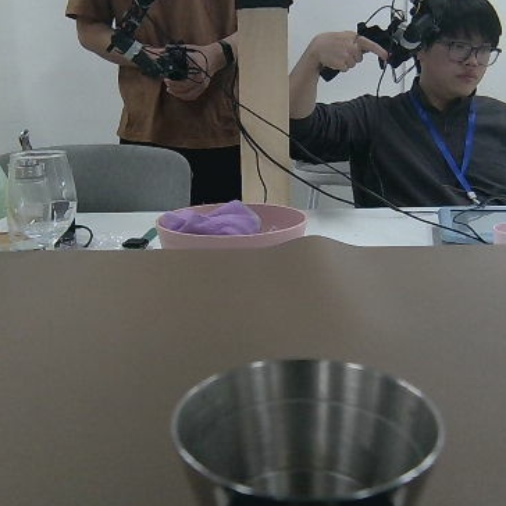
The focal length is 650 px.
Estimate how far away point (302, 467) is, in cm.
13.5
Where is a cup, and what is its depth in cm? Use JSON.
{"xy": [307, 456], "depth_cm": 13.5}
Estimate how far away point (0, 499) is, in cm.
27.8
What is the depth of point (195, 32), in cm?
154.3
